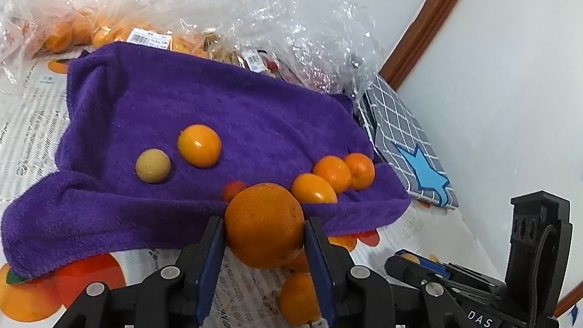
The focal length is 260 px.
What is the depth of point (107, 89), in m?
0.190
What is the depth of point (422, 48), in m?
0.582
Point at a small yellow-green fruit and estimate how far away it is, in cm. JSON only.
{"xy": [154, 165], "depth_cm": 15.8}
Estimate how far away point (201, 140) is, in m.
0.186
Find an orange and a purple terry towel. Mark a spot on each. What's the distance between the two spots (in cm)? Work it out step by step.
Orange: at (264, 219), depth: about 11.2 cm
Purple terry towel: at (133, 98), depth: about 22.3 cm
Difference in the image plane: about 15.5 cm
Depth difference = 22.3 - 11.2 = 11.1 cm
Straight-line distance = sqrt(difference in the image plane^2 + depth difference^2) = sqrt(15.5^2 + 11.1^2) = 19.1 cm
